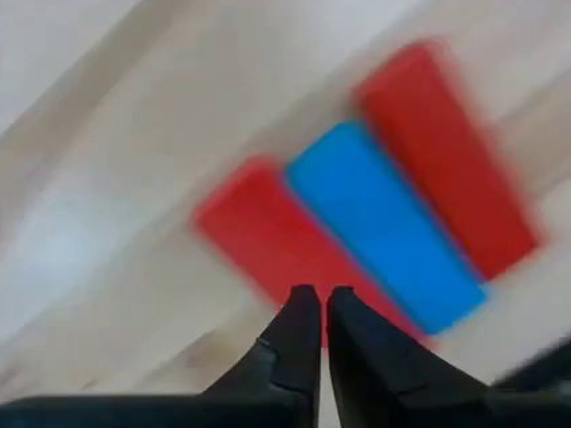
Input: I'm checking: the point at x=209, y=324 further than 6.8 centimetres from the camera? True or false?
Output: true
Input: So which is further, the point at x=42, y=352 or the point at x=99, y=134? Answer in a sentence.
Output: The point at x=42, y=352 is the more distant one.
Input: Would you say the point at x=70, y=272 sits under 25 centimetres away from the camera? True or false?
Output: true
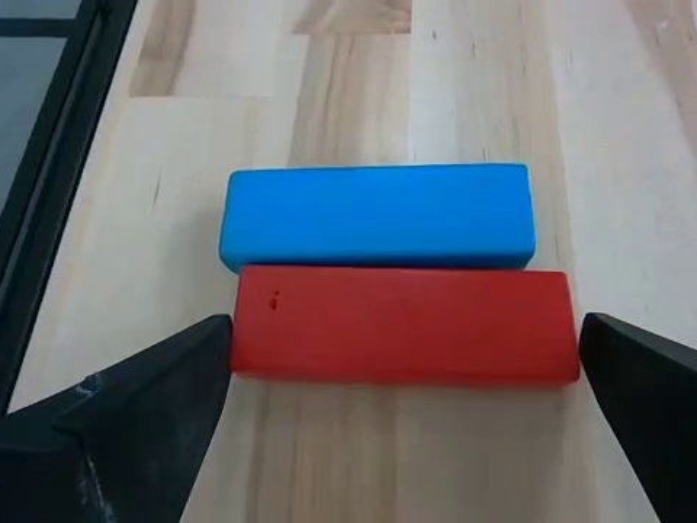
Input: I'm checking: the point at x=555, y=475 further than 20 centimetres from the camera? True or false?
Output: false
Input: So which is further, the point at x=41, y=243 or the point at x=135, y=417? Answer in a sentence.
Output: The point at x=41, y=243 is the more distant one.
Input: Would you say the point at x=498, y=47 sits under 8 centimetres away from the camera? True or false?
Output: false
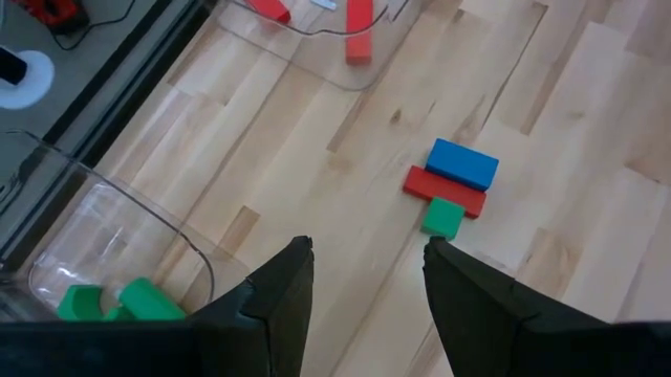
Input: I'm checking: the point at x=376, y=131 further than 15 centimetres from the camera? True or false?
Output: true
Input: Would you say the point at x=16, y=260 sits under 20 centimetres away from the camera? True or false?
Output: false
